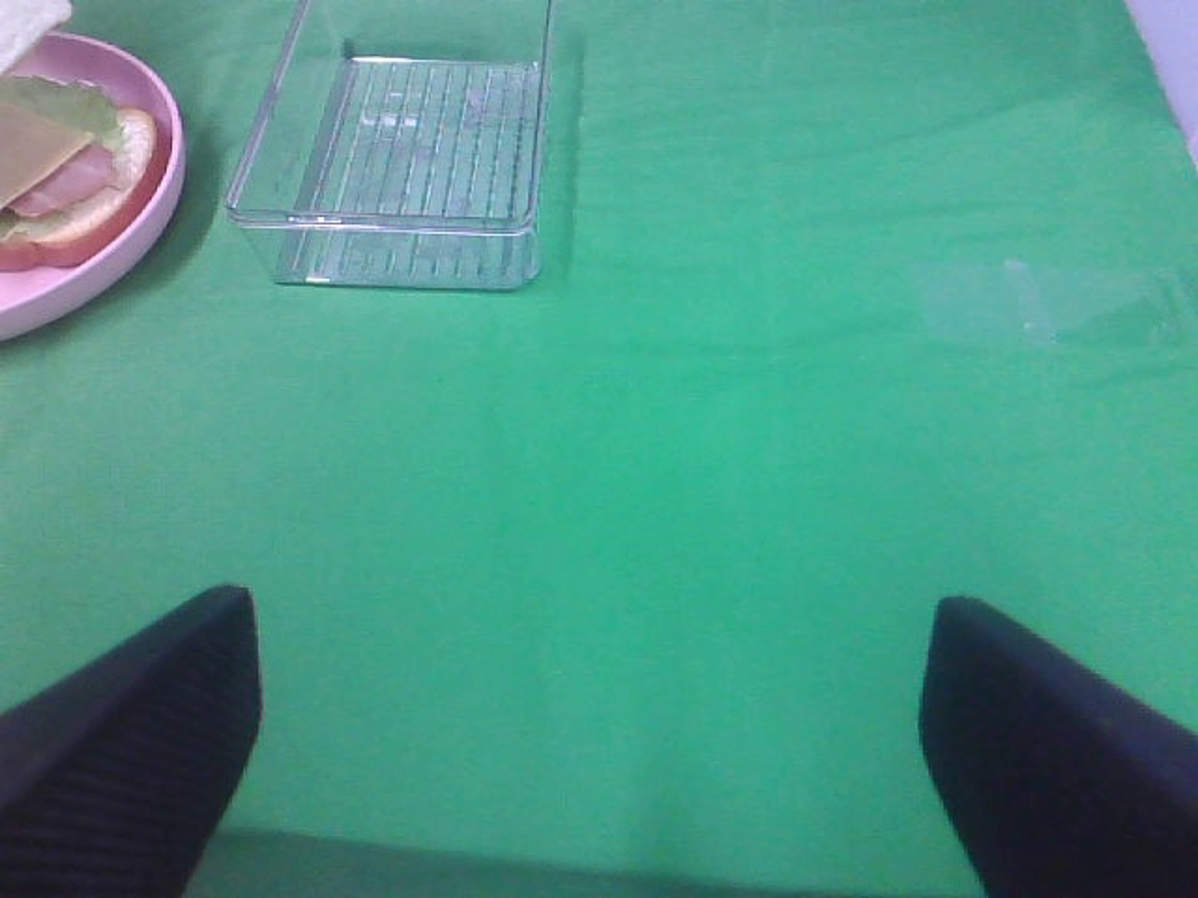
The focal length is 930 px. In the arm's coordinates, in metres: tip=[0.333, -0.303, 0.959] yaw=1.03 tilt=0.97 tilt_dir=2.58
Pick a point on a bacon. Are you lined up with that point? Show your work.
Bacon: pixel (85, 173)
Going straight down, the gripper lands at: (565, 896)
Error right in the picture: about -0.225 m
Error up in the picture: about 0.297 m
Picture right, in the arm's axes = (cos(yaw), sin(yaw)) = (cos(1.03), sin(1.03)) = (0.515, 0.857)
Picture up, in the arm's axes = (-sin(yaw), cos(yaw)) = (-0.857, 0.515)
Move = error right * picture right + error up * picture up = -0.225 * (0.515, 0.857) + 0.297 * (-0.857, 0.515) = (-0.370, -0.040) m
Target = tip + move = (0.333, -0.303) + (-0.370, -0.040) = (-0.037, -0.343) m
Distance to move = sqrt((-0.370)^2 + (-0.040)^2) = 0.372 m
Lined up (within 0.02 m)? 0.372 >= 0.02, so no
